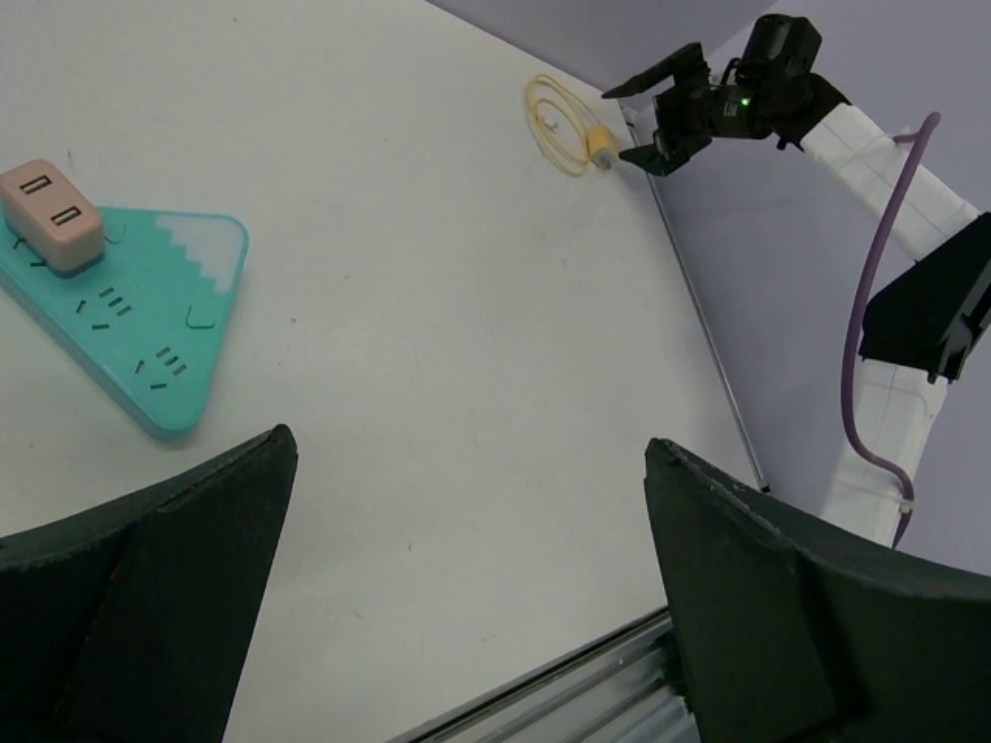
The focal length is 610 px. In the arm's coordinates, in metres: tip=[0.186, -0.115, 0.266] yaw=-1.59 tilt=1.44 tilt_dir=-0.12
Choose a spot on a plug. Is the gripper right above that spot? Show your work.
Plug: pixel (47, 209)
Where the gripper would land: (173, 590)
Offset right in the image ≈ -0.116 m
Offset up in the image ≈ 0.141 m
Image right, in the arm's axes = (cos(yaw), sin(yaw)) = (cos(-1.59), sin(-1.59)) = (-0.019, -1.000)
Image up, in the arm's axes = (-sin(yaw), cos(yaw)) = (1.000, -0.019)
Move = offset right * image right + offset up * image up = -0.116 * (-0.019, -1.000) + 0.141 * (1.000, -0.019) = (0.143, 0.113) m
Target = tip + move = (0.186, -0.115) + (0.143, 0.113) = (0.329, -0.002) m
Length of the move = sqrt(0.143^2 + 0.113^2) = 0.182 m
Lined up (within 0.02 m)? 0.182 >= 0.02, so no
